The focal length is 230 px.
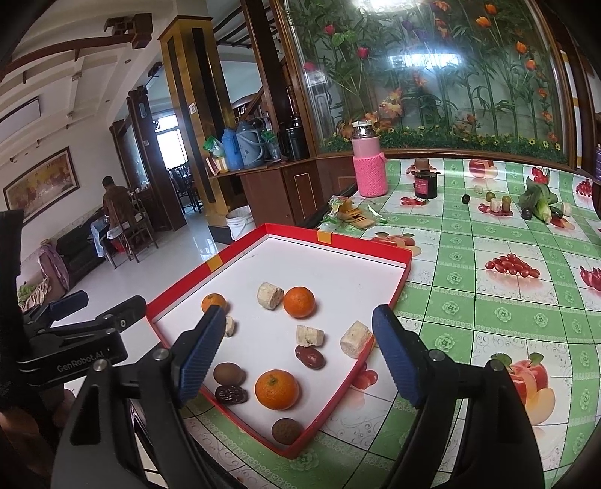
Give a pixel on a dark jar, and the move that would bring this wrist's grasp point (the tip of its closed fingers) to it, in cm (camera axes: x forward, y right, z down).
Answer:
[425,182], offset (31.5, 28.3, -18.1)

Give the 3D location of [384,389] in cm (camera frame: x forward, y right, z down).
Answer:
(15.4, 7.0, 11.6)

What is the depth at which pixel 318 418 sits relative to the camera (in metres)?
0.124

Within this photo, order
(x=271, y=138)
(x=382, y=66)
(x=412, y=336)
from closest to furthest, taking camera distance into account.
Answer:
(x=412, y=336)
(x=382, y=66)
(x=271, y=138)

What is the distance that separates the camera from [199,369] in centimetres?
7.5

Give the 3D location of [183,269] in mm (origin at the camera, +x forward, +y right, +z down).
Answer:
(2069, -1120, 211)

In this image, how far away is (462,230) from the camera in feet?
1.050

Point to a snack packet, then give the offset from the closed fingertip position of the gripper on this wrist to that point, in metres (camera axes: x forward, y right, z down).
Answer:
[349,214], offset (0.297, 0.096, -0.099)

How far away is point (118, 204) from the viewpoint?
7.522 feet

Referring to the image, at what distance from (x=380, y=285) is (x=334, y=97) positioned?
55.29 inches

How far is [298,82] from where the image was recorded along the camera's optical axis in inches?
48.47

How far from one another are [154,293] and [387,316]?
2.185m

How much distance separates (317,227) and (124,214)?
305.3cm

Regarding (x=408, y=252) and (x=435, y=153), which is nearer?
(x=408, y=252)

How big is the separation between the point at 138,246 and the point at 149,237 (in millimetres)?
264

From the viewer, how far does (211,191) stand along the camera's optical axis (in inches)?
82.92

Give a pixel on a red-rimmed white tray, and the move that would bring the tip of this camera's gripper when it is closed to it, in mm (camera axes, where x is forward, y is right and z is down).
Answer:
(398, 290), offset (93, 104, 7)

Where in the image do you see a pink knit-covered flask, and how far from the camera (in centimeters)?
[370,166], 48.8 centimeters

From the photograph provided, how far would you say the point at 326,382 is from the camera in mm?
171

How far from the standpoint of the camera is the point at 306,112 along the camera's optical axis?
1324mm

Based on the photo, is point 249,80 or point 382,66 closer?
point 382,66
